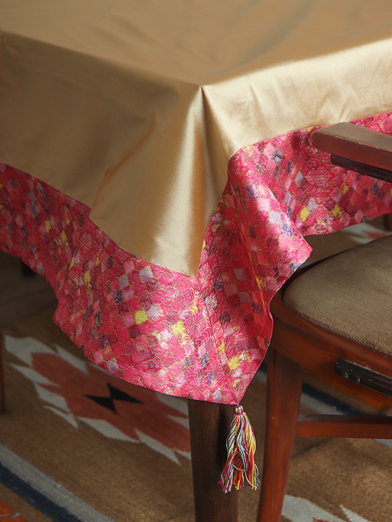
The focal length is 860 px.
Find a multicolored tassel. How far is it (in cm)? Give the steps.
Location: (240, 454)
Opposite edges: (239, 488), (241, 406)
Size in pixels = sqrt((241 - 239)^2 + (488 - 406)^2) = 82 px
Actual size: about 9.5 cm
Depth = focal length * actual size / size in pixels = 860 * 9.5 / 82 = 99.6 cm
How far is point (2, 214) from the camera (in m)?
1.133
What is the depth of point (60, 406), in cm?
137.7
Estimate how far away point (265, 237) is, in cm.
87.8
